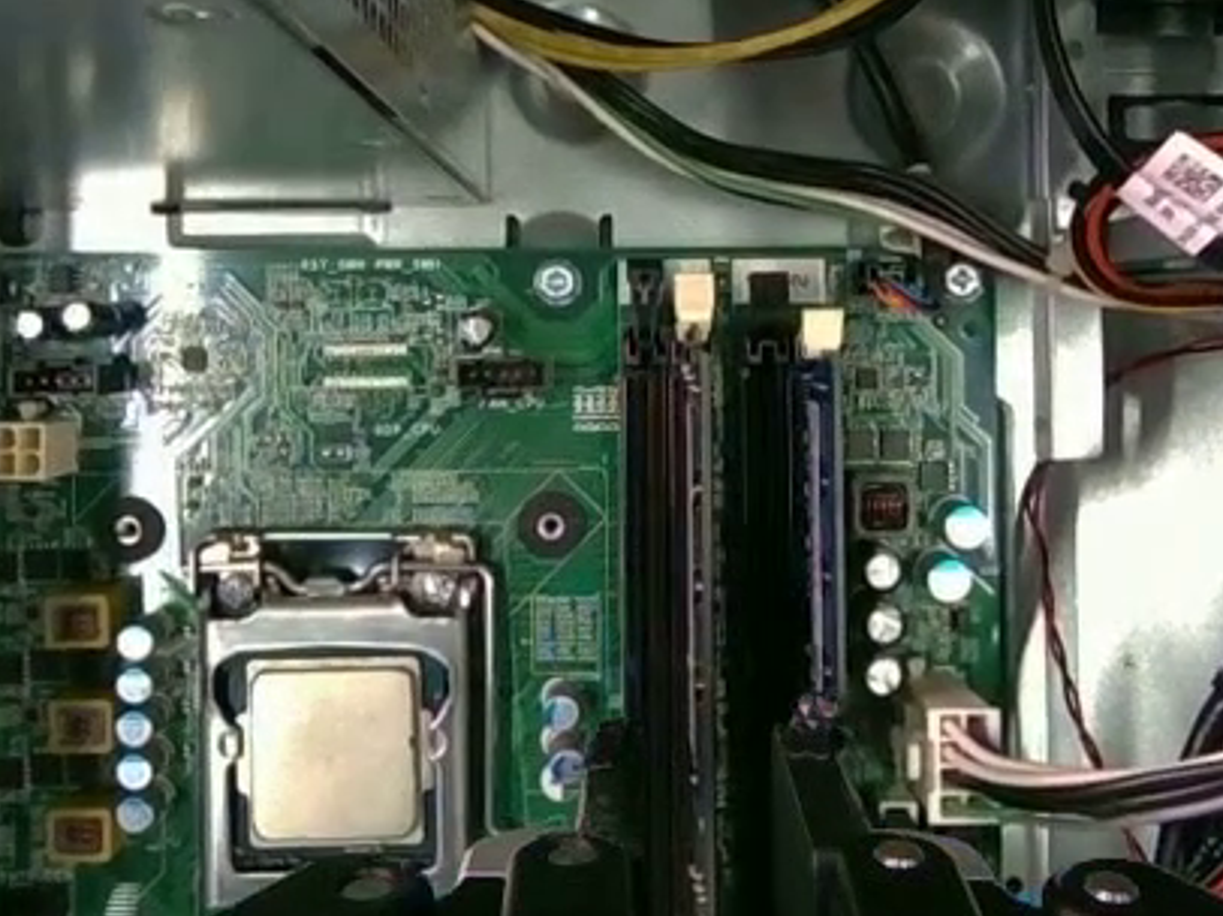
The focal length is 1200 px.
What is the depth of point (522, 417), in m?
0.214
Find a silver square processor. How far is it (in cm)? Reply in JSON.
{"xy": [332, 727], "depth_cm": 20.6}
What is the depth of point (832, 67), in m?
0.227
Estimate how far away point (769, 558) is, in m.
0.206
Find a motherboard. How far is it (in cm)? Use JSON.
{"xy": [125, 586], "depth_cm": 21.1}
